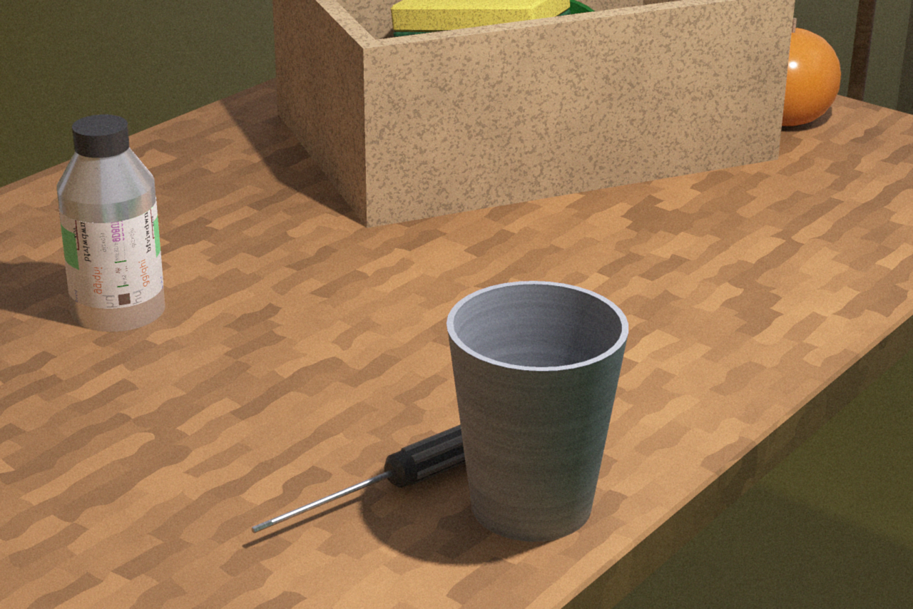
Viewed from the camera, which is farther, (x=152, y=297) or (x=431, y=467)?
(x=152, y=297)

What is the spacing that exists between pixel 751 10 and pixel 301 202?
320mm

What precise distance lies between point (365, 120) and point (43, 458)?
31.0cm

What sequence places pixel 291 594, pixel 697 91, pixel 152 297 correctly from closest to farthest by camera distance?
pixel 291 594 < pixel 152 297 < pixel 697 91

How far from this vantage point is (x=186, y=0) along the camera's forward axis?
12.738 ft

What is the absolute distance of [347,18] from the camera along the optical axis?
1076 millimetres

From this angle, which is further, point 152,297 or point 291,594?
point 152,297

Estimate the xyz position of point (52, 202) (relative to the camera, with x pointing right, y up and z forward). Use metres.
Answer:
(-0.263, 0.067, 1.118)

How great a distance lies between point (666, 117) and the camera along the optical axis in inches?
44.68

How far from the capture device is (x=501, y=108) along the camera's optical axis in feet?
3.558

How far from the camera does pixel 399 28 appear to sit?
1.169 m

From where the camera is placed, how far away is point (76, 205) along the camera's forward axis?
0.935 metres

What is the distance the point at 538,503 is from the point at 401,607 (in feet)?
0.265

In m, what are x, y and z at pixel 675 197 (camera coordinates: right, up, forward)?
(0.145, 0.070, 1.130)

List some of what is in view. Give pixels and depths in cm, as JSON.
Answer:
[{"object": "sponge", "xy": [468, 13], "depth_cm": 114.3}, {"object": "bottle", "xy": [110, 229], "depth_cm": 94.0}]

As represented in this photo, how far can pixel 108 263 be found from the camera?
3.114ft

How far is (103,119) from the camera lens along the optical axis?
37.21 inches

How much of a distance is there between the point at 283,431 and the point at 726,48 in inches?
16.97
